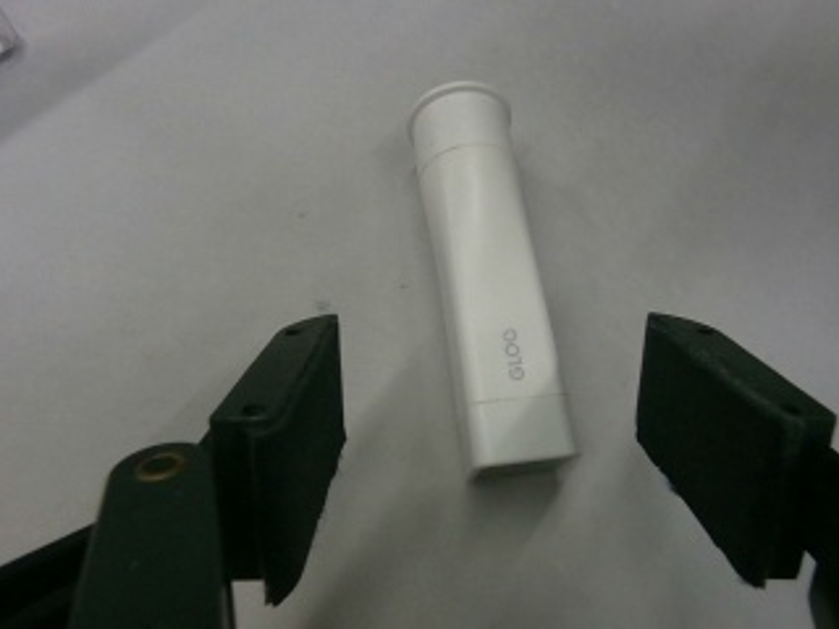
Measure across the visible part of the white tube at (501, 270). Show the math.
Physical size ≈ 2.0 cm
Edges: (441, 283), (536, 264)
Size in the image = √((536 - 441)² + (283 - 264)²) = 97 px
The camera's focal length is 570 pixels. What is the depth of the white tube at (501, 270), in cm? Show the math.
Distance from the camera = focal length × physical size / size in the image = 570 × 2.0 / 97 = 11.8 cm
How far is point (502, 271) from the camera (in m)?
0.117
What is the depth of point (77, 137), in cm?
15.4
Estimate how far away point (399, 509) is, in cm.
11.6
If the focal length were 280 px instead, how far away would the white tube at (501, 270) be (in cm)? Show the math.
Distance from the camera = focal length × physical size / size in the image = 280 × 2.0 / 97 = 5.8 cm
